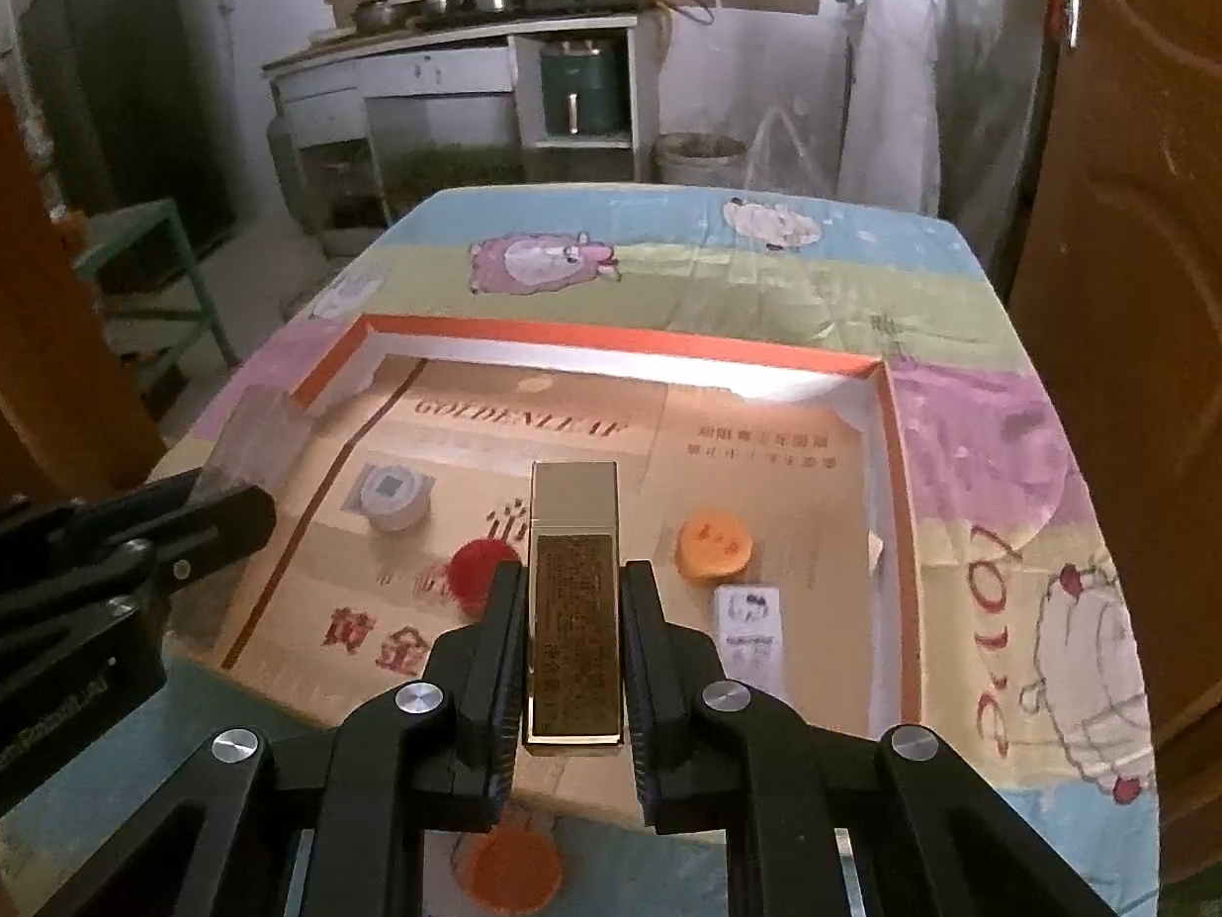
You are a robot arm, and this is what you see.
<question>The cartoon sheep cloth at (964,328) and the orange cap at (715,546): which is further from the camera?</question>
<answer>The cartoon sheep cloth</answer>
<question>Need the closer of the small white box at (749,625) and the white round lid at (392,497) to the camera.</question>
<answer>The small white box</answer>
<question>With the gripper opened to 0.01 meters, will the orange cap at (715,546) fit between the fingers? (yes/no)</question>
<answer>No</answer>
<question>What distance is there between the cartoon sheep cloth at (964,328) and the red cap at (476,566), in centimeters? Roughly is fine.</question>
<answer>Approx. 35 centimeters</answer>
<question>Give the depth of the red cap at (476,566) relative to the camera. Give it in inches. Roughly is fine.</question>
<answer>Approx. 9 inches</answer>
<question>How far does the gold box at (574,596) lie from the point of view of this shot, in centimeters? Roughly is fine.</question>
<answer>Approx. 11 centimeters</answer>
